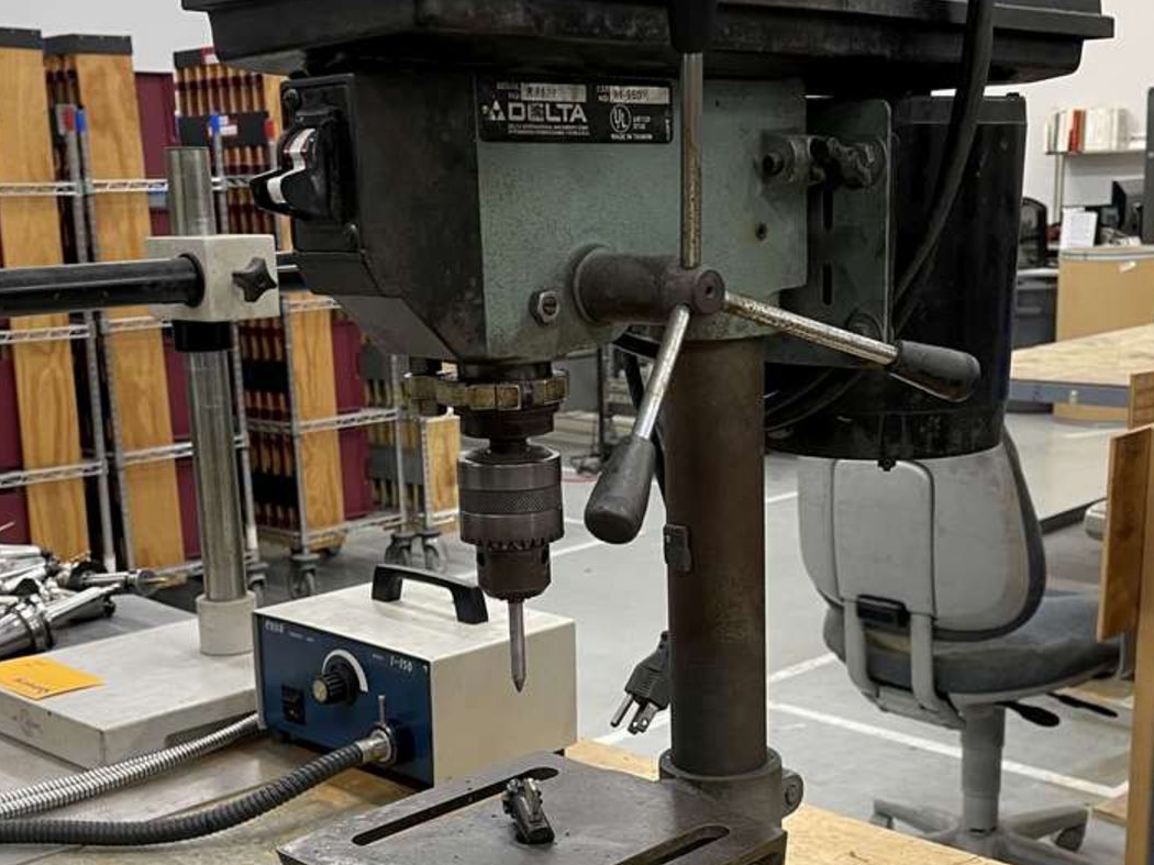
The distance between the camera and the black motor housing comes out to 96.3 cm.
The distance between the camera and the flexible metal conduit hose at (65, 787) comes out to 121.3 cm.
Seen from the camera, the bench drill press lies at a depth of 89.6 cm.
